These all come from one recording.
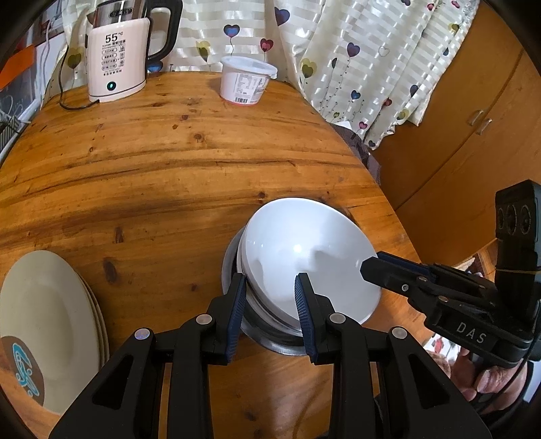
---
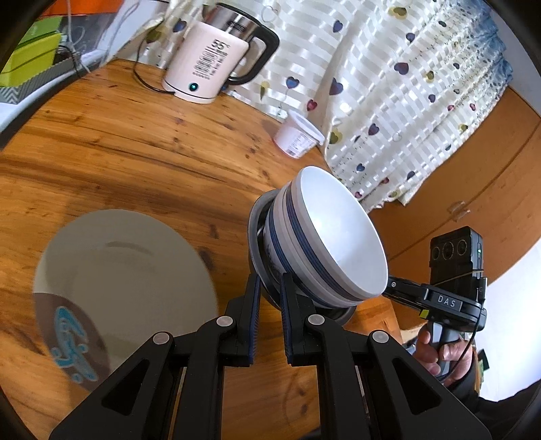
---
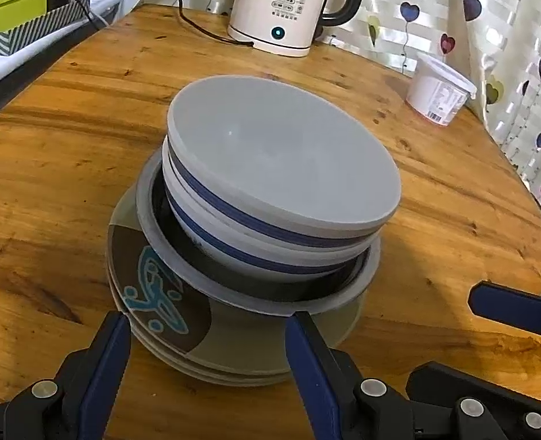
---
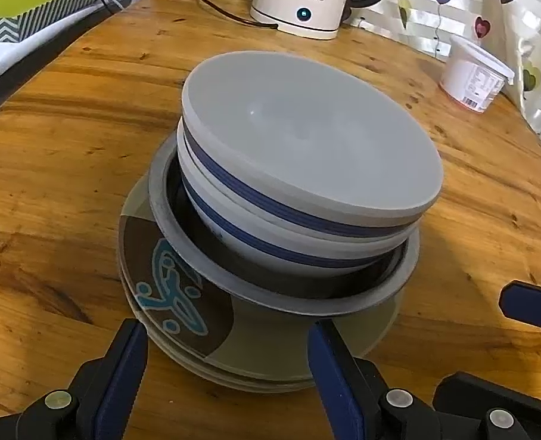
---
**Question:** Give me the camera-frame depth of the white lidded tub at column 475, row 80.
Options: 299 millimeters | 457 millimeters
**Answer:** 457 millimeters

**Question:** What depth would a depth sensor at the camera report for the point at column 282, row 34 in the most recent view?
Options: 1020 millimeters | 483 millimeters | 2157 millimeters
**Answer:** 483 millimeters

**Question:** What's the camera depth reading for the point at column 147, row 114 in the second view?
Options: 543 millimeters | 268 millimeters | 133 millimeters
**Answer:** 268 millimeters

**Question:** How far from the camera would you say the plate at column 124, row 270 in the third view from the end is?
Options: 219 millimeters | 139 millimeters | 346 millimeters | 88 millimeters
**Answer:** 139 millimeters

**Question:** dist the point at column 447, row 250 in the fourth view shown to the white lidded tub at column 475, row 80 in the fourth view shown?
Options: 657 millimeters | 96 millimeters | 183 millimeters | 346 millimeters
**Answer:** 346 millimeters

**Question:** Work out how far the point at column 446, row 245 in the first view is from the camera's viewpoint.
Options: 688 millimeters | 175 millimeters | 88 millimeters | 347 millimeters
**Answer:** 688 millimeters

